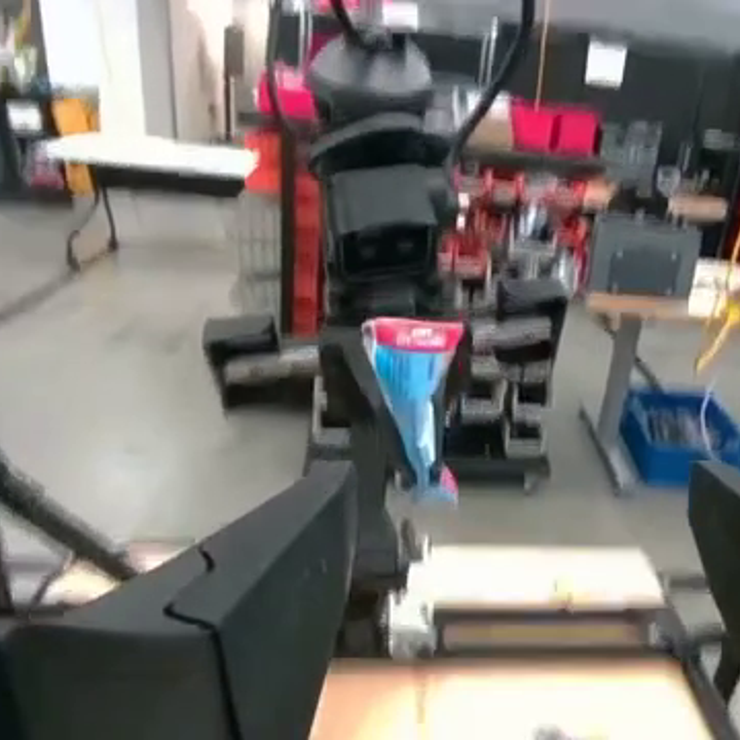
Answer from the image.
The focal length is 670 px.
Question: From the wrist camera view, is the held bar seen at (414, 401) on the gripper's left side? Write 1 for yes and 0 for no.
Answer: 1

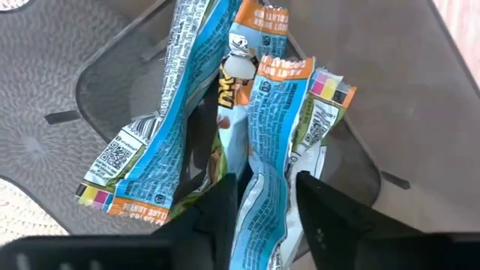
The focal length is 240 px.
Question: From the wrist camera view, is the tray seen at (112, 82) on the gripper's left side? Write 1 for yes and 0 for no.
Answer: 1

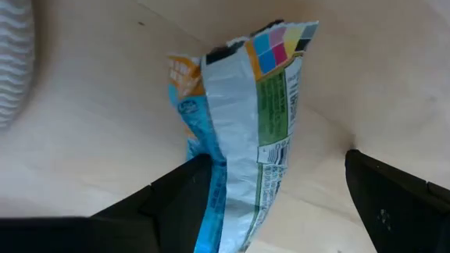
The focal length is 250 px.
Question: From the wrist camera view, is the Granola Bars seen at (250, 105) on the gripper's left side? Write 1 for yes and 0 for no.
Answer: 1

